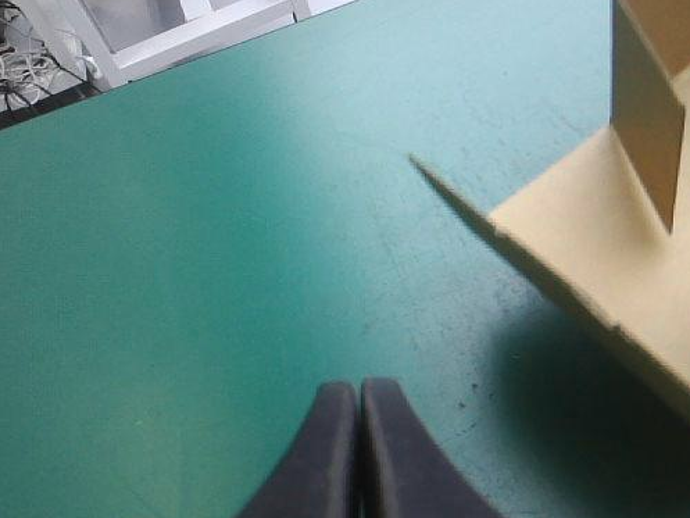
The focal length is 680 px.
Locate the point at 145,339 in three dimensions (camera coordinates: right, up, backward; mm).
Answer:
(-134, -54, -462)

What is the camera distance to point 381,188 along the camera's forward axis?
497mm

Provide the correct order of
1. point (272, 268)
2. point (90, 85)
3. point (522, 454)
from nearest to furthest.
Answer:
point (522, 454), point (272, 268), point (90, 85)

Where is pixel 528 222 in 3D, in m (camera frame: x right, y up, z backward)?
(0.095, 0.019, -0.355)

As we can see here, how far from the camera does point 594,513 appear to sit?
1.079 ft

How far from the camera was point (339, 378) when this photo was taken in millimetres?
407

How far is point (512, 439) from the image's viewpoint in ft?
1.181

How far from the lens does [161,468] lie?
1.309ft

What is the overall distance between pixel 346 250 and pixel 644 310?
204mm

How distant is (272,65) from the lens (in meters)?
0.629

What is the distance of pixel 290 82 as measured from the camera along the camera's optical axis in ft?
1.986

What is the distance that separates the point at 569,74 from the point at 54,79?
6.557ft

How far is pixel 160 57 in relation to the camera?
1.864m

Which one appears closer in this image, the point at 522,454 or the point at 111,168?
the point at 522,454

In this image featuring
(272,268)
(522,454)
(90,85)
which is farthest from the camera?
(90,85)

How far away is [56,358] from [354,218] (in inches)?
8.84

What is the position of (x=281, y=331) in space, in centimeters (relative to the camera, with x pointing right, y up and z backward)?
(-4.1, -4.6, -44.0)

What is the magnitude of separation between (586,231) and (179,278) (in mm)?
280

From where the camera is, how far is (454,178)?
485mm

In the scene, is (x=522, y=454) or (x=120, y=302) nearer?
(x=522, y=454)

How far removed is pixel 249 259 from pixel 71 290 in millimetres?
136

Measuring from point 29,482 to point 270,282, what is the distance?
0.187m

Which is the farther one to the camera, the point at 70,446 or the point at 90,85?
the point at 90,85
